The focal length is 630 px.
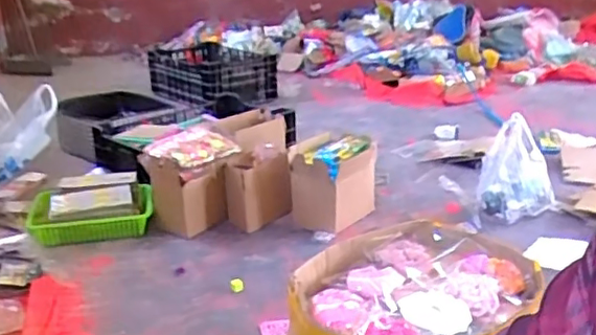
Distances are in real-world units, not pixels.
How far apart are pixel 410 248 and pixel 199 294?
1.970 feet

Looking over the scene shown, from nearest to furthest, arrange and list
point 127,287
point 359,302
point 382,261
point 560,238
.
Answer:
point 359,302 < point 382,261 < point 127,287 < point 560,238

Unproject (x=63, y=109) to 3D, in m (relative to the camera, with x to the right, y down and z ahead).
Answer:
(-0.991, -0.245, 2.645)

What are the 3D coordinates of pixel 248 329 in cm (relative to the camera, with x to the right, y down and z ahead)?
(-11.5, 37.3, 144.7)

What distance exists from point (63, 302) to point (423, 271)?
89.0cm

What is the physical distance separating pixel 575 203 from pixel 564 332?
5.732 ft

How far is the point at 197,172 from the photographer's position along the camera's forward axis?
176.3 cm

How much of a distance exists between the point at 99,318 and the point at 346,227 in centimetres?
73.6

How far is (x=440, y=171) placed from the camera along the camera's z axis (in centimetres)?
221.0

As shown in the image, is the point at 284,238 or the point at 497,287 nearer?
the point at 497,287

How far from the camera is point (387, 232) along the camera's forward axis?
117.7 cm

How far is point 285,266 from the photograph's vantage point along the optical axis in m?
1.645

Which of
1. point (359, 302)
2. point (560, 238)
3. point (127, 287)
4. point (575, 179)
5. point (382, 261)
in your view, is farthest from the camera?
point (575, 179)

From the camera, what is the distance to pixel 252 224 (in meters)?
1.865

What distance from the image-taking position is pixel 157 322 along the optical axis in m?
1.414

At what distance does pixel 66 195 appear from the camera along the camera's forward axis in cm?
181.9

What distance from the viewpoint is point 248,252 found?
1.702 metres

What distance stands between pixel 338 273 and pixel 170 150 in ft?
2.917

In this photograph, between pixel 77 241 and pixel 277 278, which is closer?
pixel 277 278

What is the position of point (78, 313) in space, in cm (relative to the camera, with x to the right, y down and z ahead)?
(-50.7, 33.8, 145.2)

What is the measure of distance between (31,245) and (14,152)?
50.3 centimetres

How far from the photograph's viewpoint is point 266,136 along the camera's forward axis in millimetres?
1948

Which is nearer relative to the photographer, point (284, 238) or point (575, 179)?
point (284, 238)
